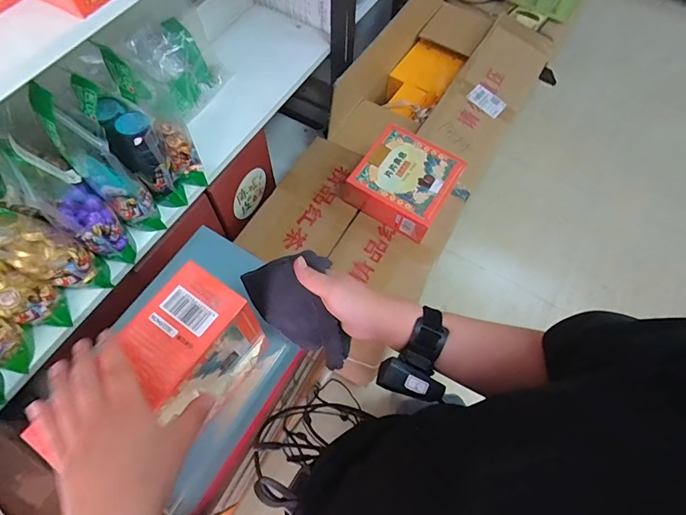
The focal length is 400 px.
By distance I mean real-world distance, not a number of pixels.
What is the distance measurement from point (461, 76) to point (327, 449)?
1.09 m

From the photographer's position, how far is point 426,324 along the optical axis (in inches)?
16.88

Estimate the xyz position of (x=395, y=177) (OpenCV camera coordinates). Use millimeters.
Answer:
(117, -178, 896)

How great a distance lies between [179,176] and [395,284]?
1.582 ft

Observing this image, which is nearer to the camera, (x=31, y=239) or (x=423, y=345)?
(x=423, y=345)

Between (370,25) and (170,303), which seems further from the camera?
(370,25)

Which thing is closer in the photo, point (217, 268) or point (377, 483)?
point (377, 483)

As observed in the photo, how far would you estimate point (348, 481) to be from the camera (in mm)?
497

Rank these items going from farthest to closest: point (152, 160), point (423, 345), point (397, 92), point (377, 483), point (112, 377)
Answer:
point (397, 92) → point (152, 160) → point (377, 483) → point (423, 345) → point (112, 377)

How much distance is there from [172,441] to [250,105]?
702mm

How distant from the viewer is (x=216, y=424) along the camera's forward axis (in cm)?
53.9

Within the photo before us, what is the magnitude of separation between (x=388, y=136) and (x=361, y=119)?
0.841 feet

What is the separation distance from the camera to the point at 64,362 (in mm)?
361

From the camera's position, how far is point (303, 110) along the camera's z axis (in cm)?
122.3

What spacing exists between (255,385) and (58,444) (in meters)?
0.27

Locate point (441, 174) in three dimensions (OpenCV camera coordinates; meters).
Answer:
(0.221, -0.187, 0.905)

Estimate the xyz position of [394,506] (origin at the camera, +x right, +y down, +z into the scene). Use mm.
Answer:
(60, 290, 468)

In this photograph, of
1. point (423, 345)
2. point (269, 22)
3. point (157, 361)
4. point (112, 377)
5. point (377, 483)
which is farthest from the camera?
point (269, 22)

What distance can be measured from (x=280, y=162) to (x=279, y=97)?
1.566ft

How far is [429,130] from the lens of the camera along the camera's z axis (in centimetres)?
115.4

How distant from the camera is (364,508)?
0.48 metres

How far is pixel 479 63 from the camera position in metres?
1.17

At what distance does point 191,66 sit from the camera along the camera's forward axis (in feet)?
2.55
